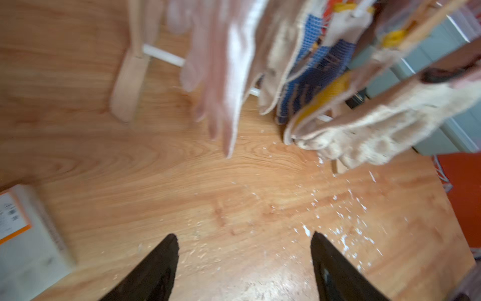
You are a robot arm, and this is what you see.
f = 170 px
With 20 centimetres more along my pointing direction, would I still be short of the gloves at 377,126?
no
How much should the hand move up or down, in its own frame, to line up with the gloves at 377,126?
The vertical component of the gloves at 377,126's offset from the gripper axis, in the wrist image, is 0.7 centimetres up.
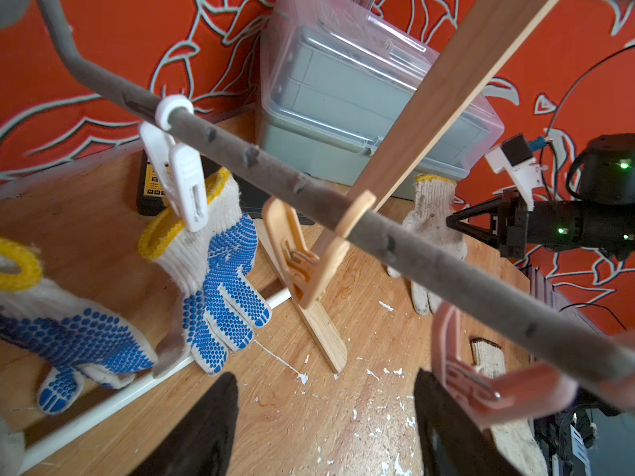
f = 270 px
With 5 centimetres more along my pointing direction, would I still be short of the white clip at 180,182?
yes
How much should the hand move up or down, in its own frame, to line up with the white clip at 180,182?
The vertical component of the white clip at 180,182's offset from the gripper axis, in the wrist image, is 4.6 centimetres up.
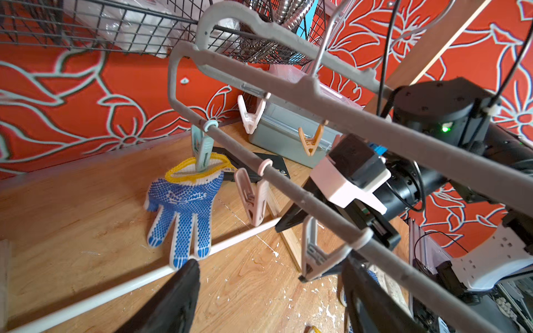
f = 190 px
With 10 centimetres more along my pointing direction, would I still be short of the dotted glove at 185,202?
yes
